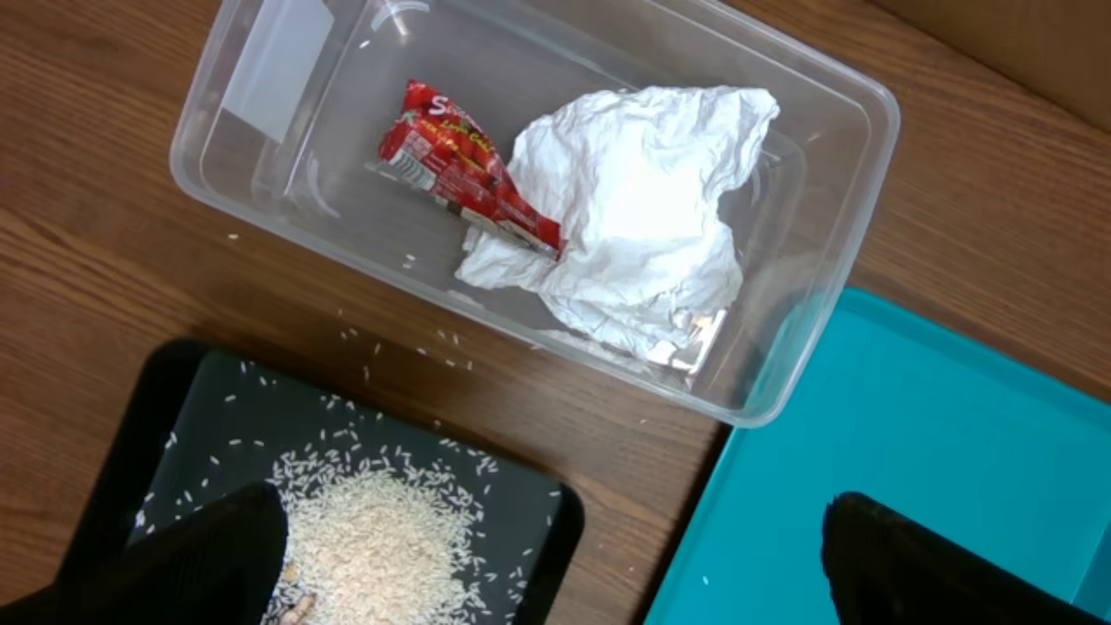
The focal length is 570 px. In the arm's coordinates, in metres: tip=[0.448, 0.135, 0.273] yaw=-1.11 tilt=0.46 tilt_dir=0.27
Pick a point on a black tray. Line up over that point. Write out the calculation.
Black tray: at (275, 414)
Where the gripper would land: (517, 362)
Error right in the picture ≈ -0.154 m
Error up in the picture ≈ -0.033 m
Picture right, in the arm's axes = (cos(yaw), sin(yaw)) = (cos(-1.11), sin(-1.11)) = (0.445, -0.896)
Picture up, in the arm's axes = (-sin(yaw), cos(yaw)) = (0.896, 0.445)
Move = error right × picture right + error up × picture up = -0.154 × (0.445, -0.896) + (-0.033) × (0.896, 0.445) = (-0.098, 0.123) m
Target = tip + move = (0.448, 0.135) + (-0.098, 0.123) = (0.350, 0.258) m
Distance to move = √((-0.098)² + 0.123²) = 0.157 m
Lined up to begin with (within 0.02 m)? 0.157 ≥ 0.02, so no
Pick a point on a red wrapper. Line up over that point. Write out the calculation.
Red wrapper: at (438, 150)
Where the gripper would land: (517, 362)
Error right in the picture ≈ -0.050 m
Error up in the picture ≈ 0.132 m
Picture right, in the arm's axes = (cos(yaw), sin(yaw)) = (cos(-1.11), sin(-1.11)) = (0.445, -0.896)
Picture up, in the arm's axes = (-sin(yaw), cos(yaw)) = (0.896, 0.445)
Move = error right × picture right + error up × picture up = -0.050 × (0.445, -0.896) + 0.132 × (0.896, 0.445) = (0.096, 0.104) m
Target = tip + move = (0.448, 0.135) + (0.096, 0.104) = (0.544, 0.239) m
Distance to move = √(0.096² + 0.104²) = 0.142 m
Lined up to begin with (within 0.02 m)? 0.142 ≥ 0.02, so no
